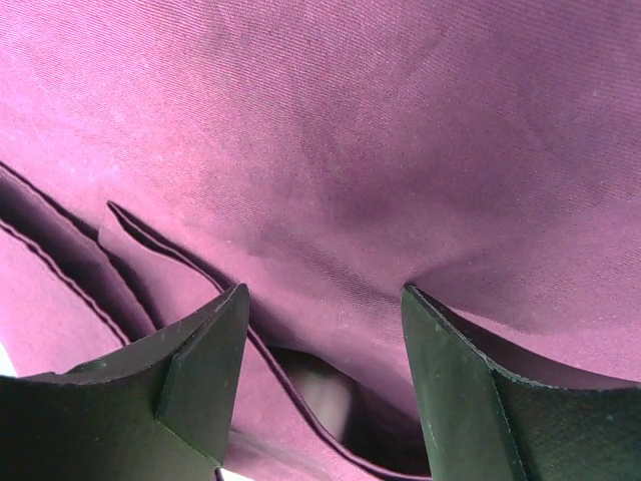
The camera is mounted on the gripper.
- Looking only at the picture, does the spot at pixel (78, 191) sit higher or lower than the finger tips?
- higher
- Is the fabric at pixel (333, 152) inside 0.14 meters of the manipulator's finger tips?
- yes
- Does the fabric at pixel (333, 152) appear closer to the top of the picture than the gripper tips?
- yes
